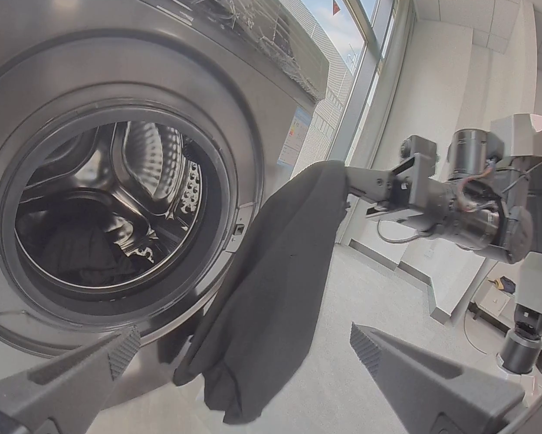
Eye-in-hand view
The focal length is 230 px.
(1) Estimate how far from the lens the point at 206,231 is. Report lengths in inches. Leave out the unit.
Solution: 14.9
(2) Need the closer of the point at 103,110 and the point at 362,294 to the camera.
Solution: point at 103,110
(3) Work out whether the point at 176,15 or the point at 133,293 is the more distant one.
Solution: point at 133,293
(4) Distance of the point at 332,317 from the lens in inches? Leave out the unit.
Solution: 42.1
(5) Measure how far the point at 206,231 and the point at 133,293 are from each other. Report lengths in inches. Leave out the unit.
Solution: 6.7
(6) please estimate depth for the point at 404,271
Report lengths in inches. Leave out the unit.
Solution: 94.0
(7) Using depth, how far is the point at 404,271 from the point at 362,294 in inches? Leave out the unit.
Solution: 51.4
